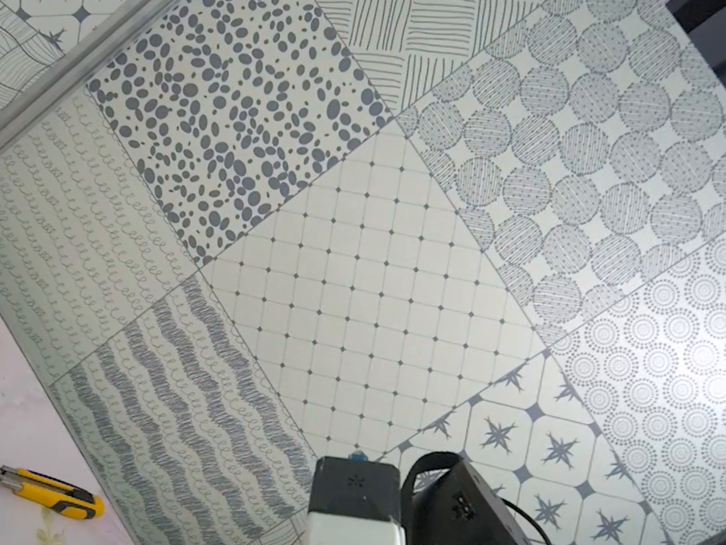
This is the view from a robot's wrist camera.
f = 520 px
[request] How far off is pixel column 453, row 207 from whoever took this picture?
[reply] 0.746m
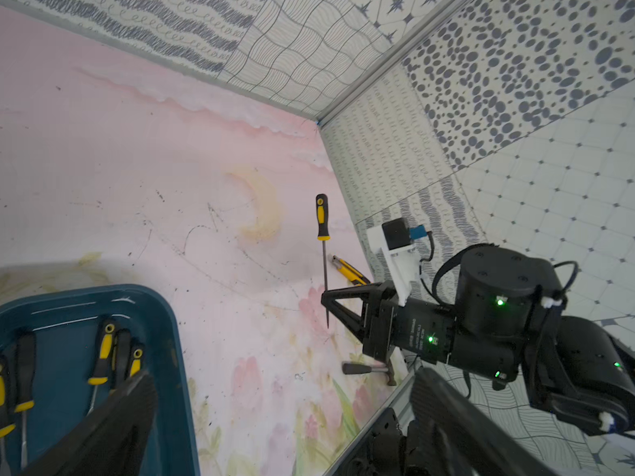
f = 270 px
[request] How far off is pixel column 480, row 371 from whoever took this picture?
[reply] 0.291m
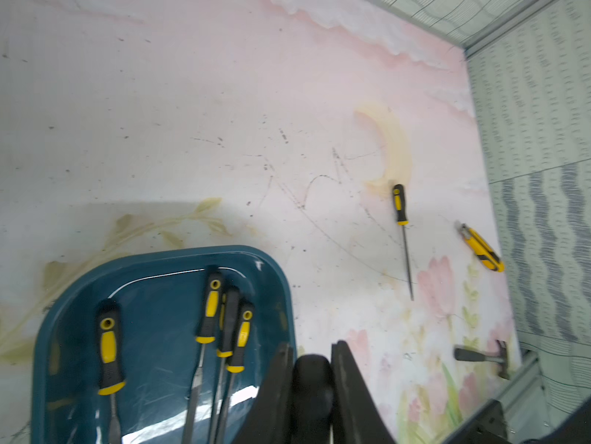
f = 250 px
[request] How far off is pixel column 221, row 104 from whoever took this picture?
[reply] 0.292m
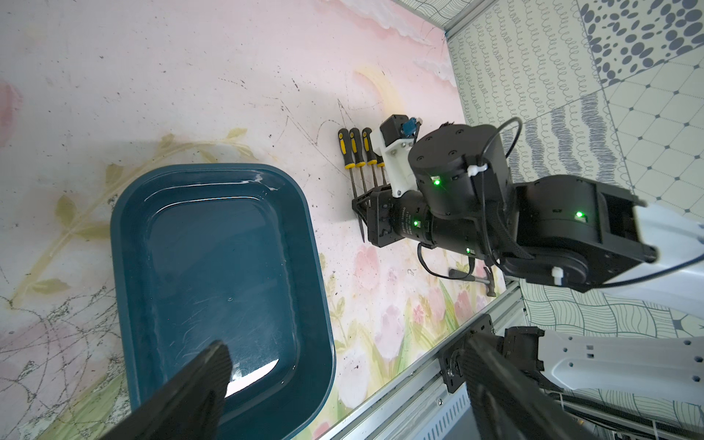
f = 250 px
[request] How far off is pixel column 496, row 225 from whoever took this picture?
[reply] 0.204m
